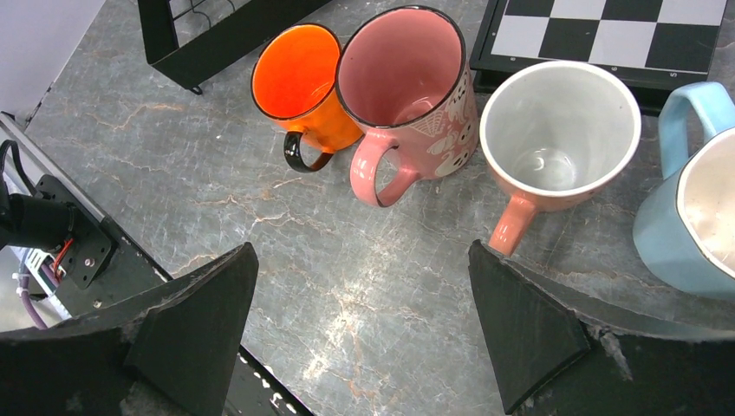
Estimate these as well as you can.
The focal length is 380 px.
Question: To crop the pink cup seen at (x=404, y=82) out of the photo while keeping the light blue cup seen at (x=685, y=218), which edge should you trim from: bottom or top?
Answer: Top

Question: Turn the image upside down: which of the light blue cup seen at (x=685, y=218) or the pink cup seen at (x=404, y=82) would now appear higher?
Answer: The light blue cup

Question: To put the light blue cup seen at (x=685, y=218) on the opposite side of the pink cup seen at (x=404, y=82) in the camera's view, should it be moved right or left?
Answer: Left

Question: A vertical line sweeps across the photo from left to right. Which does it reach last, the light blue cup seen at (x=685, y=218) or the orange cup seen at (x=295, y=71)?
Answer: The light blue cup

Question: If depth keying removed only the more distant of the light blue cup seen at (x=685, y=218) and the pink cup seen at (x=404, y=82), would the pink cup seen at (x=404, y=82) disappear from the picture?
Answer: Yes

